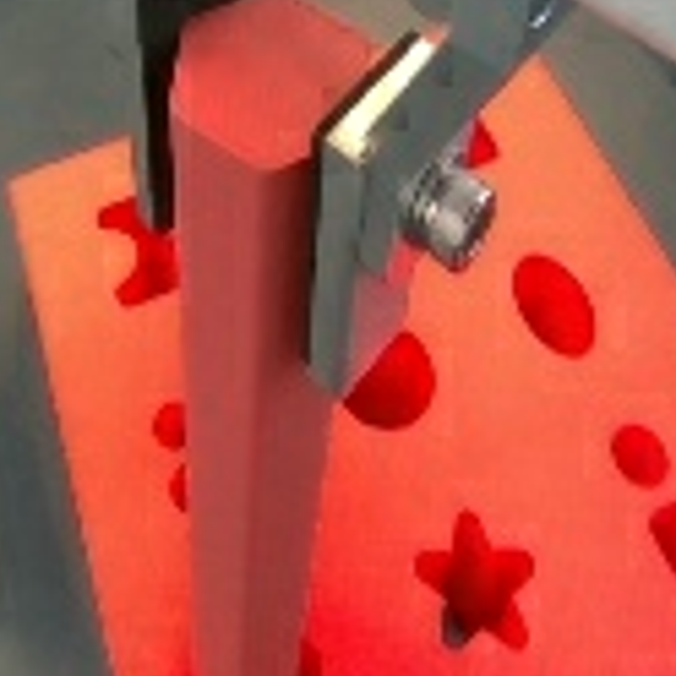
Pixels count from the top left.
Compute the depth difference, the point at [95, 8] minus the point at [19, 406].
Answer:
122 millimeters
What's the depth of the hexagon rod @ [253, 395] in this frame?
Answer:
144 millimeters
Is the point at [177, 8] at less than 90 millimeters from the camera? Reply YES or NO.
Answer:
NO
Guess how far the point at [286, 444] is from the lens.
Answer:
158 millimeters
Less than 100 millimeters from the camera: is that where the point at [417, 673] is? Reply YES or NO.
Answer:
NO
Tell me how far into the scene the point at [68, 564] sits, measured from the camera.
Answer:
313 millimeters
How far is the hexagon rod @ [253, 395] located from the point at [286, 444]?
Answer:
17 millimeters
